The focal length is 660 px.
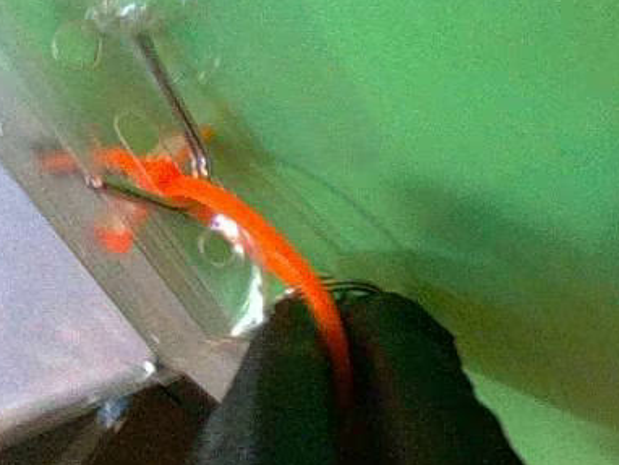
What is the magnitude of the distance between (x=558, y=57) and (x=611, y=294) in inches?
1.24

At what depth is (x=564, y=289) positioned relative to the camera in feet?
0.28

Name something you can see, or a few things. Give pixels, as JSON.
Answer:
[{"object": "clear hook", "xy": [175, 99]}]

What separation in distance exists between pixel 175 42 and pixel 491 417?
64 mm

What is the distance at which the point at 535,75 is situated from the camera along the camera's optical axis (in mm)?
67

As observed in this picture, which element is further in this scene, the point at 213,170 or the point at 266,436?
the point at 213,170

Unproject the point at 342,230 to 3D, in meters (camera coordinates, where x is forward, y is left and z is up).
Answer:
(0.103, -0.005, 0.000)

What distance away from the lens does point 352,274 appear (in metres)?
0.11

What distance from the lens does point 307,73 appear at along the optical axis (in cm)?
8.5

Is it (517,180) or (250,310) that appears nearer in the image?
(517,180)

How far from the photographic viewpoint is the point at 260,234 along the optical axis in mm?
94

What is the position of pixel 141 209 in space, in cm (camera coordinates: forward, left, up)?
(9.9, 2.5, 0.3)

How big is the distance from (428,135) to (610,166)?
0.02 meters

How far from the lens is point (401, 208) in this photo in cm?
9.1

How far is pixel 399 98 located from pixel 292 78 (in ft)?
0.05

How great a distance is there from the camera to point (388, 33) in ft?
0.24

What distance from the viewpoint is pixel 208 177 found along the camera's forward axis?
0.10m
